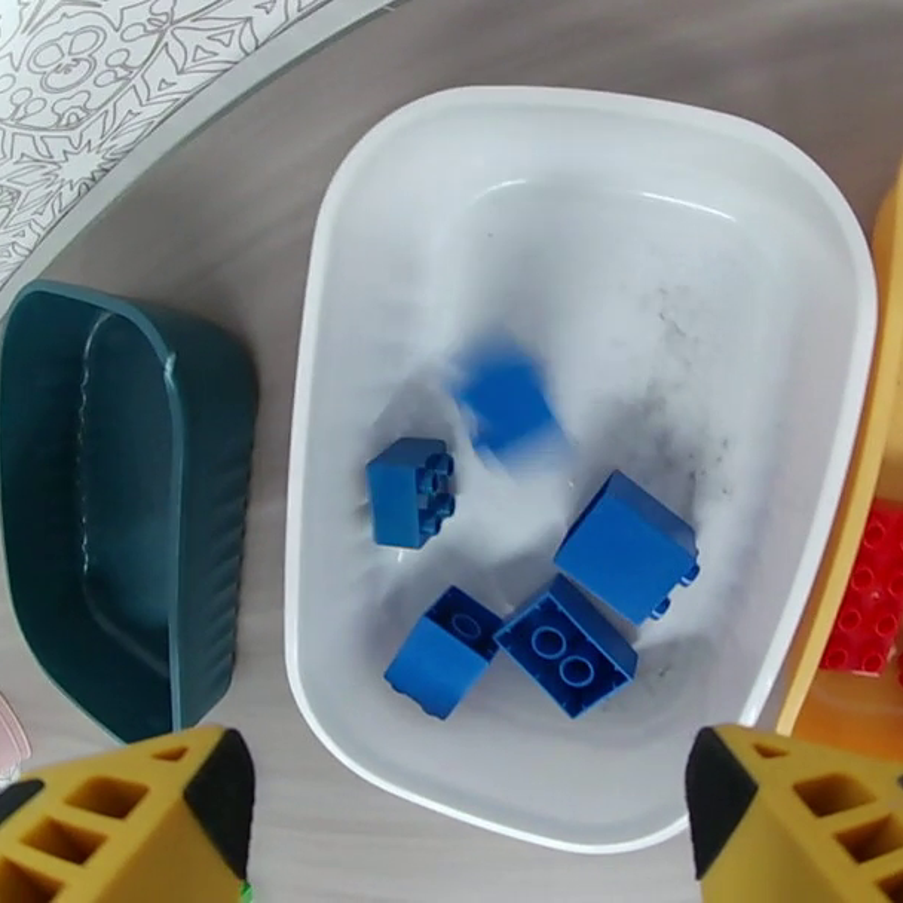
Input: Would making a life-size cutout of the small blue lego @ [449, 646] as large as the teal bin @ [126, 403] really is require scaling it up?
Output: Yes.
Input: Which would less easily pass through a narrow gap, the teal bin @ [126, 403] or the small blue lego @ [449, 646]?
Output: The teal bin.
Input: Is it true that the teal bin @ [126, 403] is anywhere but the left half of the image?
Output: No.
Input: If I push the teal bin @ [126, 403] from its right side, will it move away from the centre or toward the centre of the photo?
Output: Away from the centre.
